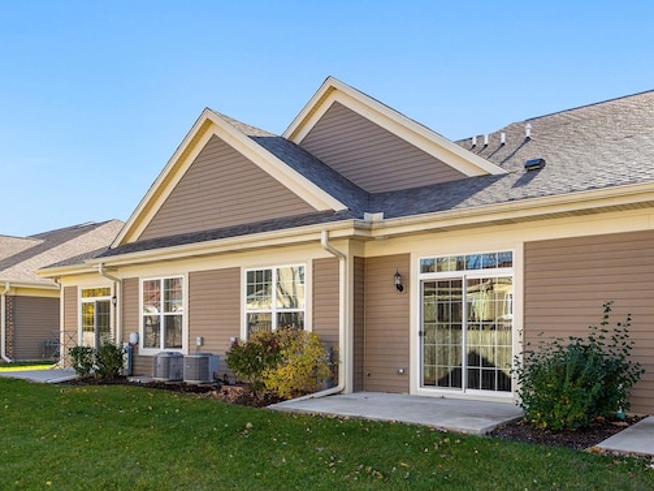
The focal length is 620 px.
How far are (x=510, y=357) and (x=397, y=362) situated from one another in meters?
1.96

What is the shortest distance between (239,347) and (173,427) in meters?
2.50

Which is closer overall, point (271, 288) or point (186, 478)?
point (186, 478)

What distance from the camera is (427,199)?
10.3 metres

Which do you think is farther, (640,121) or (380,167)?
(380,167)

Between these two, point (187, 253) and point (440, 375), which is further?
point (187, 253)

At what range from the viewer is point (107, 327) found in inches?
615

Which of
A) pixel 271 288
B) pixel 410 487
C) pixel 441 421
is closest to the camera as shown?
pixel 410 487

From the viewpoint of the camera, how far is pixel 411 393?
31.7ft

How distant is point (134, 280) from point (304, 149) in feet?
16.1

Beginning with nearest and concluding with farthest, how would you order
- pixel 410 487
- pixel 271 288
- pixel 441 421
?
pixel 410 487, pixel 441 421, pixel 271 288

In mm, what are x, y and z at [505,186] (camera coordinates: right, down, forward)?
(2695, -886, 9333)

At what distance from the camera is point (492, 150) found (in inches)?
453

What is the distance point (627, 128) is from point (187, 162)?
8760 millimetres

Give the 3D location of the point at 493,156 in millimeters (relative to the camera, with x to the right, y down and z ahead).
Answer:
(2997, -1593, 11120)

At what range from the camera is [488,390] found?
888cm

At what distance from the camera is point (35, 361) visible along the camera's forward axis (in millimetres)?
20989

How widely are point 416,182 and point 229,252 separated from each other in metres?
3.72

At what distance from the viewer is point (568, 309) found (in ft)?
26.4

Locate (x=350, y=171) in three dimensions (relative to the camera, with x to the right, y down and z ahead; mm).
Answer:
(476, -1499, 12615)

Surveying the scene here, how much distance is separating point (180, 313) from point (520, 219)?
7709 mm

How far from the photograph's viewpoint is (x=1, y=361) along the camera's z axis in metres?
20.7

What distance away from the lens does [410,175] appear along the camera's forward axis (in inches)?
457
